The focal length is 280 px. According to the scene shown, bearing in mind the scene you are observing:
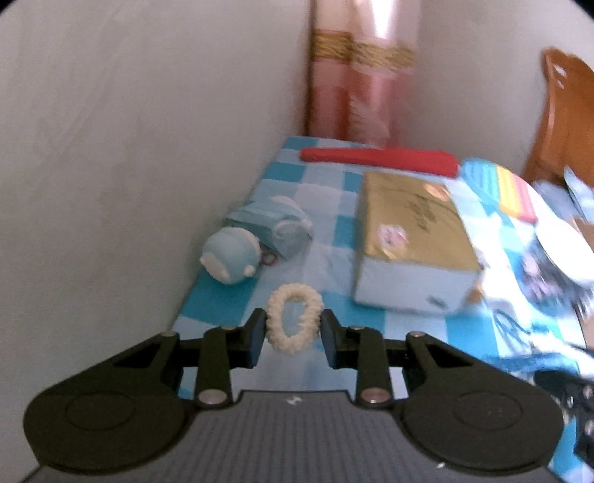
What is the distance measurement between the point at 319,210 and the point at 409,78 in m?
0.480

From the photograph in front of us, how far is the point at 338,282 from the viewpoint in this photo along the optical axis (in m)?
0.248

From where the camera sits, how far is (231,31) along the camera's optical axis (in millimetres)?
192

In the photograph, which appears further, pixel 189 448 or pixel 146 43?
pixel 146 43

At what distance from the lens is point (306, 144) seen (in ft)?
1.578

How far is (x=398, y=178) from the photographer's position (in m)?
0.269

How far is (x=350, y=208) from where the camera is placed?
0.336 metres

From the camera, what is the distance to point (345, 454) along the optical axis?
0.141ft

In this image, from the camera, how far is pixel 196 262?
244mm

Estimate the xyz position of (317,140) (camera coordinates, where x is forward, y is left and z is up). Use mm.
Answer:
(495, -45, 205)

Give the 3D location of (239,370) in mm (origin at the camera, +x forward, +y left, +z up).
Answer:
(183, 39, -87)

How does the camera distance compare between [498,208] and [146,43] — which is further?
[498,208]

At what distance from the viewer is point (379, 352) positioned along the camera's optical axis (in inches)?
3.19

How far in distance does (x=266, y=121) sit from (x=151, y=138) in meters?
0.244

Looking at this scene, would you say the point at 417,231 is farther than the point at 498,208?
No

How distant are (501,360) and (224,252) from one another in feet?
0.854

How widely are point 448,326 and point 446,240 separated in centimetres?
7.7

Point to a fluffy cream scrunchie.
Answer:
(293,320)
